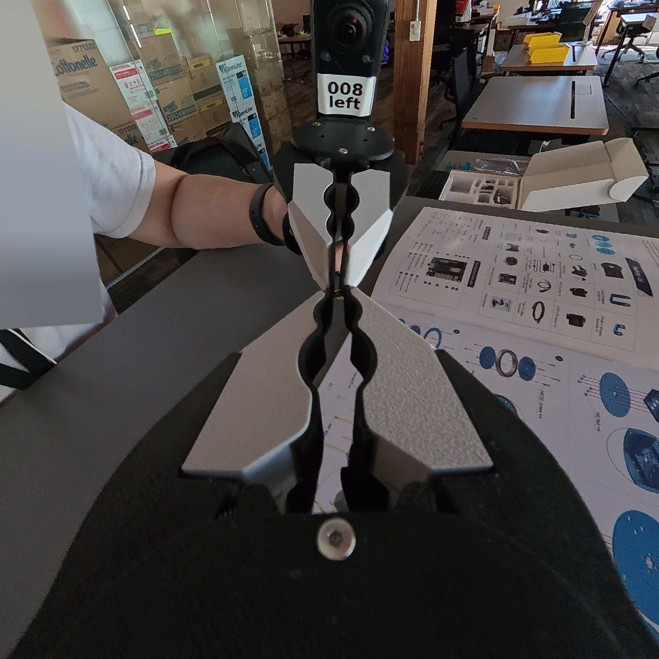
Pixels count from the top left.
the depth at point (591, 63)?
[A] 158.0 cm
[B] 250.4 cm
[B]
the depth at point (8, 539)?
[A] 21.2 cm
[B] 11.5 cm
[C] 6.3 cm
[A]
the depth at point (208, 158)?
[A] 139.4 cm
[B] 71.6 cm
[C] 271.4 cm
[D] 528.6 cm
[A]
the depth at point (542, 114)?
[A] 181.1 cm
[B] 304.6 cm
[A]
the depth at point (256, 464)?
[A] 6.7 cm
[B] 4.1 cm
[A]
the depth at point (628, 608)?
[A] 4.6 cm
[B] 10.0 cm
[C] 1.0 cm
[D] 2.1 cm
[A]
